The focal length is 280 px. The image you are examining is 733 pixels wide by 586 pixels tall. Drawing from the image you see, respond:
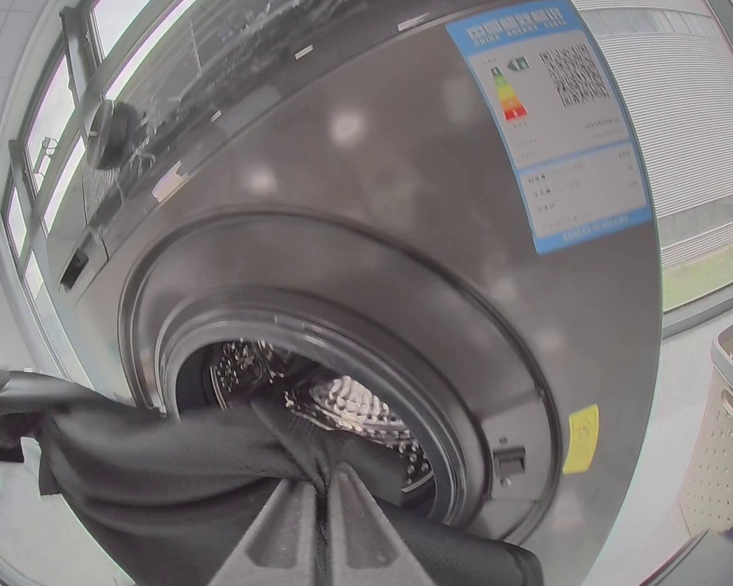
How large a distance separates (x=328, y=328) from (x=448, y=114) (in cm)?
13.1

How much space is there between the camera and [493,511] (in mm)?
183

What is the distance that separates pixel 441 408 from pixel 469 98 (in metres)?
0.170

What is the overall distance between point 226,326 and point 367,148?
152 mm

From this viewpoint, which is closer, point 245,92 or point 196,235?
point 245,92

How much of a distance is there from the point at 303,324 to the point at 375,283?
0.054m

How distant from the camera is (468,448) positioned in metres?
0.173

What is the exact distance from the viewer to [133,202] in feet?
0.538

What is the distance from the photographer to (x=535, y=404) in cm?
14.7

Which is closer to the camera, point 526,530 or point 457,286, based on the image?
point 457,286

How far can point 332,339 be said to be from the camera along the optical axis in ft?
0.555

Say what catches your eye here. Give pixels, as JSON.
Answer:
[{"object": "garment", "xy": [153, 482]}]

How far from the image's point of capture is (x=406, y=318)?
156 mm

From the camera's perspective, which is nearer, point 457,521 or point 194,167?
point 194,167

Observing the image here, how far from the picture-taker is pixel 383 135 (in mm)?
122

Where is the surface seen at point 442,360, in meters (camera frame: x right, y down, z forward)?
(0.045, 0.039, 0.159)

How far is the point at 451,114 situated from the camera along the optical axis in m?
0.113

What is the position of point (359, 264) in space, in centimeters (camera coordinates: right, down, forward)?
(-0.4, -1.5, 15.1)
